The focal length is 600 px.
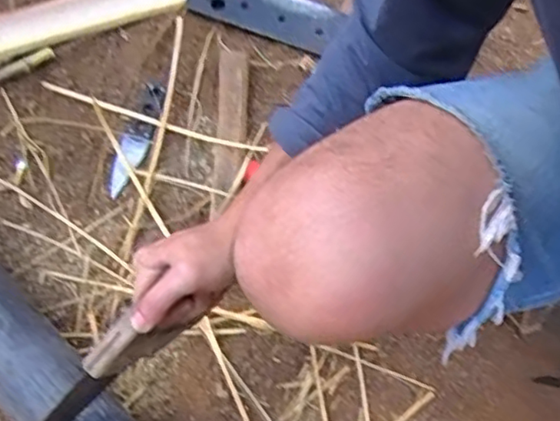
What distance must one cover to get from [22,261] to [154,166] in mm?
184

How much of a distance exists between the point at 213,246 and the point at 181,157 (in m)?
0.297

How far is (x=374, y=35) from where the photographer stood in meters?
0.437

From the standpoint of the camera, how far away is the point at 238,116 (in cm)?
75.5

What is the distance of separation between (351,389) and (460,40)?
358 millimetres

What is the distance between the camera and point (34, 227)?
708mm

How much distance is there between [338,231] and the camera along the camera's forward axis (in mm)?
293

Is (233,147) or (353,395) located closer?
(353,395)

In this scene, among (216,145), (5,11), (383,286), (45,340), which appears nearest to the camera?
(383,286)

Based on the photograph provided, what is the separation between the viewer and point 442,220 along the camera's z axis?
315 mm

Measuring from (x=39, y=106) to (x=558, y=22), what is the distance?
64.6 cm

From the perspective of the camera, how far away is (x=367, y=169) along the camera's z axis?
310 mm

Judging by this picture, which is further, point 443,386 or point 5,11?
point 5,11

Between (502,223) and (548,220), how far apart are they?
5.4 cm

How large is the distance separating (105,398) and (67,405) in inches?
2.13

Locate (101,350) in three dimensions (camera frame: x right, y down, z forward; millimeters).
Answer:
(-142, 112, 478)

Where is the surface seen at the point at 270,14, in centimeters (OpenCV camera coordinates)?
(-1.3, -26.2, 83.8)

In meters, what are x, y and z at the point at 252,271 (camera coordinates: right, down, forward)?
(-0.015, 0.033, 0.325)

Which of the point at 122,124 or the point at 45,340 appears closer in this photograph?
the point at 45,340

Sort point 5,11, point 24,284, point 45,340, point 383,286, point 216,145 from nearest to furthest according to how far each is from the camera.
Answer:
point 383,286
point 45,340
point 24,284
point 216,145
point 5,11

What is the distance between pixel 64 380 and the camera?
552mm

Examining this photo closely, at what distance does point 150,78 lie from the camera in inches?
30.93

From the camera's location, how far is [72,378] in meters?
0.556
